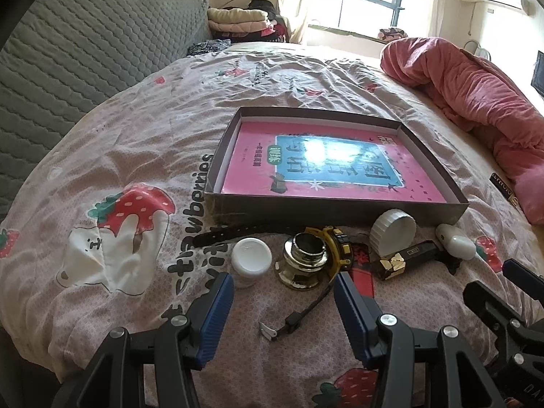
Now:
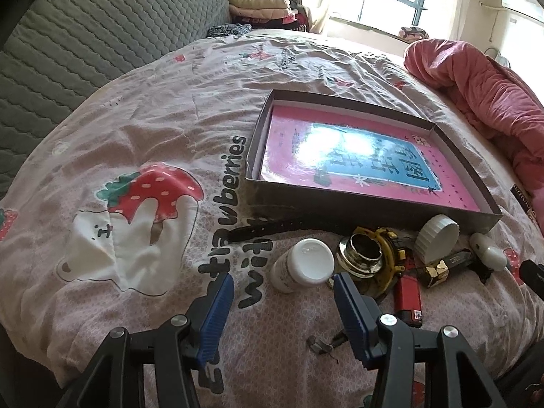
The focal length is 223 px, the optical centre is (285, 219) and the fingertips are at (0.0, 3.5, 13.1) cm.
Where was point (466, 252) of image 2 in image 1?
[428, 244]
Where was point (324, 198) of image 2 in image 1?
[277, 204]
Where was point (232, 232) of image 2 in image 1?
[195, 239]
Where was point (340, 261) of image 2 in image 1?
[286, 258]
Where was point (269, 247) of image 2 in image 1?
[224, 248]
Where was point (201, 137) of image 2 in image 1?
[175, 157]
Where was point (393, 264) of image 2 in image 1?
[338, 259]
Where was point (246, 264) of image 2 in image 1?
[205, 264]
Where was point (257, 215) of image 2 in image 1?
[220, 223]
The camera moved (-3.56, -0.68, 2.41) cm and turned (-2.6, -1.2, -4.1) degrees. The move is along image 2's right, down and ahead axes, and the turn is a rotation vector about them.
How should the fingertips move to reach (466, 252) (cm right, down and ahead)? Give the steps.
In image 1: (428, 244)
Lens distortion: too large to triangulate
Depth ≈ 17.3 cm
Right of the camera ≈ 18.7 cm
Down from the camera ≈ 3.4 cm
From the fingertips = (right, down, depth) − fingertips = (18.7, 3.4, 17.3) − (0.0, 3.5, 13.1) = (18.7, -0.1, 4.2) cm
Would closing now pinch that exact spot? no
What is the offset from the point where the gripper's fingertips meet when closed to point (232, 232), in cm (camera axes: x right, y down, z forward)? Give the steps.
In image 1: (195, 239)
Lens distortion: too large to triangulate
Depth ≈ 16.1 cm
Right of the camera = (x − centre x) × depth / focal length = (232 − 285) × 16.1 / 223 = -3.8 cm
Down from the camera = (y − centre y) × depth / focal length = (232 − 219) × 16.1 / 223 = 0.9 cm
From the fingertips = (right, down, depth) − fingertips = (-3.8, 0.9, 16.1) − (0.0, 3.5, 13.1) = (-3.8, -2.6, 3.0) cm
Would closing now pinch that exact spot? no
